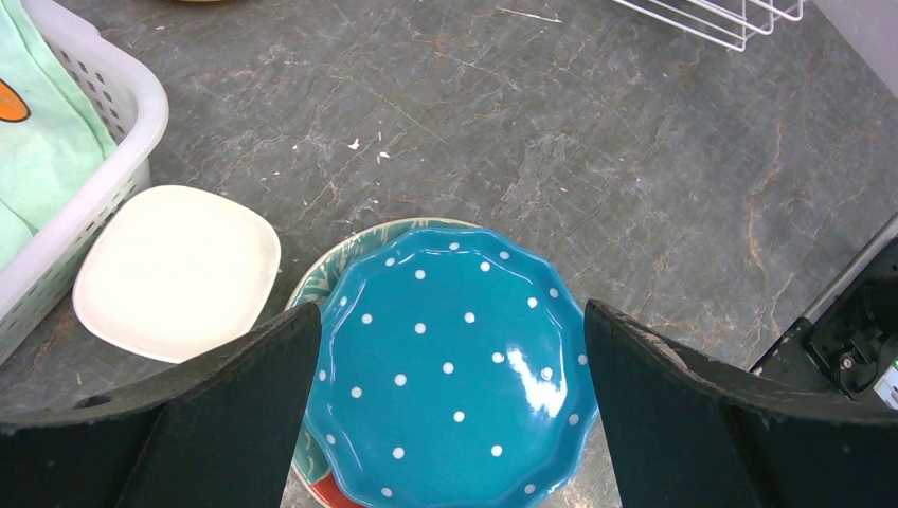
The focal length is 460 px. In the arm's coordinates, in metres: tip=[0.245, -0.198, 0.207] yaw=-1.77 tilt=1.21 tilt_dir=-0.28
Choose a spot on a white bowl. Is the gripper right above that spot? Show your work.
White bowl: at (179, 269)
Spot straight below the gripper: (399, 361)
Error right in the image ~ -0.144 m
Error up in the image ~ 0.055 m
Image right, in the arm's axes = (cos(yaw), sin(yaw)) = (cos(-1.77), sin(-1.77)) = (-0.198, -0.980)
Image up, in the arm's axes = (-sin(yaw), cos(yaw)) = (0.980, -0.198)
Move = error right * image right + error up * image up = -0.144 * (-0.198, -0.980) + 0.055 * (0.980, -0.198) = (0.082, 0.130) m
New position = tip + move = (0.245, -0.198) + (0.082, 0.130) = (0.327, -0.068) m
Distance to move = sqrt(0.082**2 + 0.130**2) = 0.154 m
Lined up (within 0.02 m)? 0.154 >= 0.02, so no
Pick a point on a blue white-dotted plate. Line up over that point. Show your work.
Blue white-dotted plate: at (450, 410)
Spot straight below the gripper: (399, 361)
Error right in the image ~ 0.034 m
Error up in the image ~ -0.031 m
Image right, in the arm's axes = (cos(yaw), sin(yaw)) = (cos(-1.77), sin(-1.77)) = (-0.198, -0.980)
Image up, in the arm's axes = (-sin(yaw), cos(yaw)) = (0.980, -0.198)
Move = error right * image right + error up * image up = 0.034 * (-0.198, -0.980) + (-0.031) * (0.980, -0.198) = (-0.037, -0.027) m
New position = tip + move = (0.245, -0.198) + (-0.037, -0.027) = (0.208, -0.225) m
Distance to move = sqrt((-0.037)**2 + (-0.027)**2) = 0.046 m
Lined up before the move (within 0.02 m)? 0.046 >= 0.02, so no
